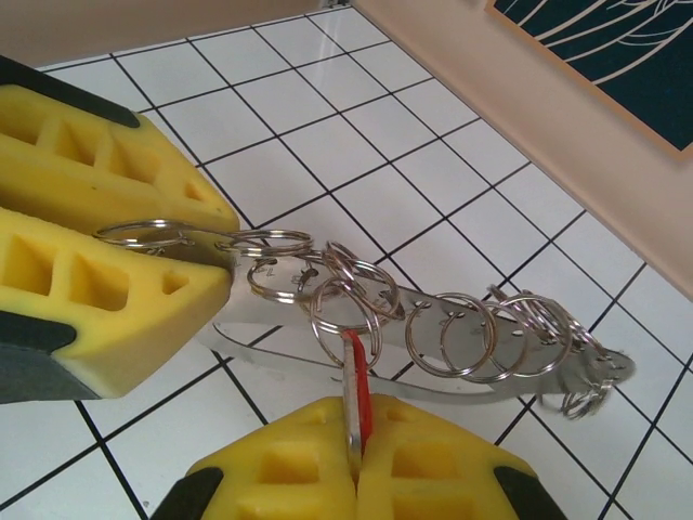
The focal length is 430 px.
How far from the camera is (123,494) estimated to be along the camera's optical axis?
291mm

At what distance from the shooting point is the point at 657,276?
54.2 cm

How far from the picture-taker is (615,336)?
18.64 inches

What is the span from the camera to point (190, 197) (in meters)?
0.109

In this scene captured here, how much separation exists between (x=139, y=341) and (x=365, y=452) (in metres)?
0.052

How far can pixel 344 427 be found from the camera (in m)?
0.075

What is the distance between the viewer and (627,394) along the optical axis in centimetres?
43.5

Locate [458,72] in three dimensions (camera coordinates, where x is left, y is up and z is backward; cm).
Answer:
(-17.7, 30.3, -67.0)

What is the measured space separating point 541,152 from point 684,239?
0.698 feet

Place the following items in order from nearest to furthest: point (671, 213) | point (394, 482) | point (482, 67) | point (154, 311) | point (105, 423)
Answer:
point (394, 482) < point (154, 311) < point (105, 423) < point (671, 213) < point (482, 67)

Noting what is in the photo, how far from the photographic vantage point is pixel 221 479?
62 mm

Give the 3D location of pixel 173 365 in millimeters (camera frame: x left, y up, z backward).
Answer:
(139, -82, -344)

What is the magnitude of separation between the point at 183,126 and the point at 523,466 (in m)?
0.506

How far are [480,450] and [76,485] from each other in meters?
0.324

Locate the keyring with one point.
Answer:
(466, 339)

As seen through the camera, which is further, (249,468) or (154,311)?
(154,311)

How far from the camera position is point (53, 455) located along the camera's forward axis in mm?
293

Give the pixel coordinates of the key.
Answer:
(354, 381)

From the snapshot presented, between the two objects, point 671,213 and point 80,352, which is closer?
point 80,352
